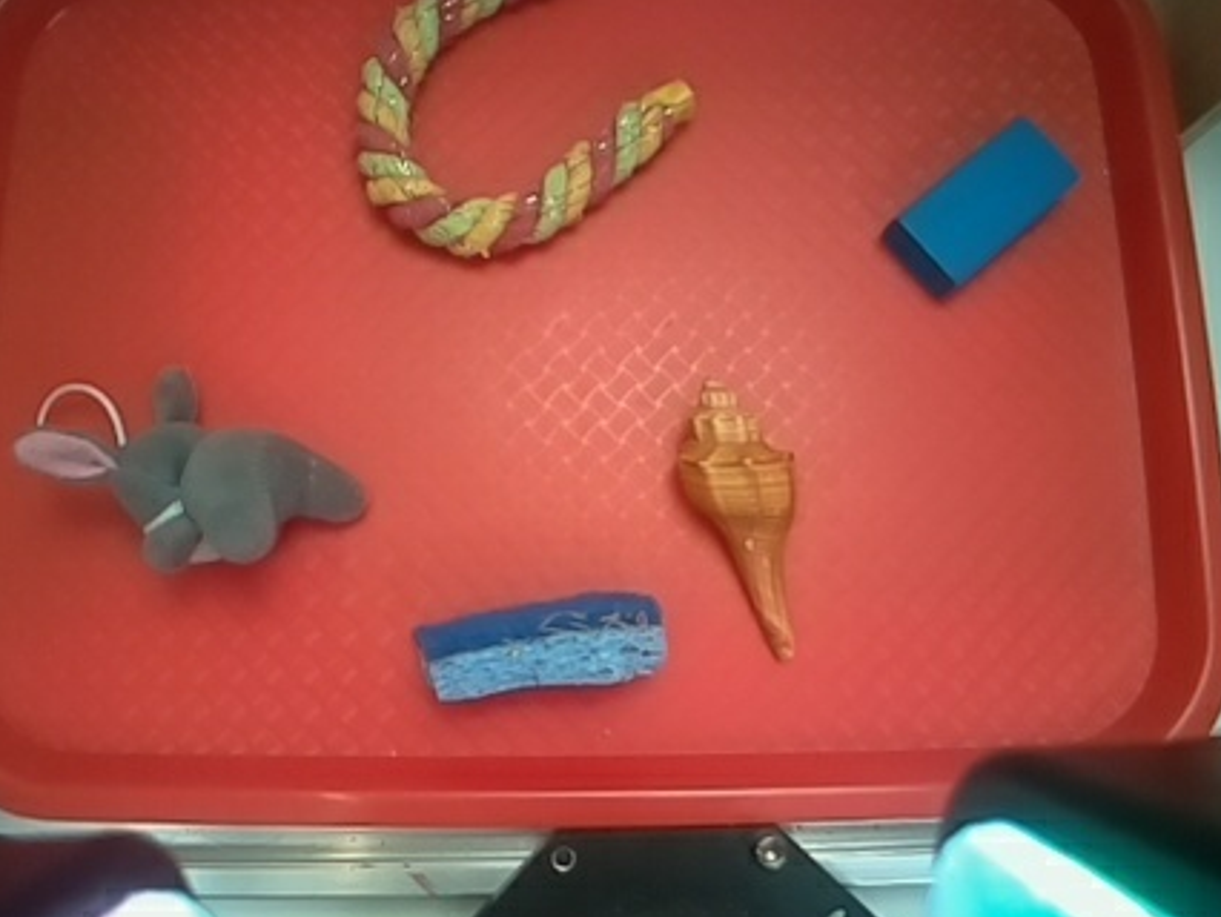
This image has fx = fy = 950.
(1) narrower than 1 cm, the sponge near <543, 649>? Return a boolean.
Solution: False
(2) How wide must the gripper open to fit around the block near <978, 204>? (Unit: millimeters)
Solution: 31 mm
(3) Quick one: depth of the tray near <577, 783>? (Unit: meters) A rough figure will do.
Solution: 0.28 m
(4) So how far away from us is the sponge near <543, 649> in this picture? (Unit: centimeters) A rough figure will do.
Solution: 28 cm
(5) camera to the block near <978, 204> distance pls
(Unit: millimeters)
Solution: 305 mm
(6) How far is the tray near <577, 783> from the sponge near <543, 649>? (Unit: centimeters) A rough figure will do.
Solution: 4 cm
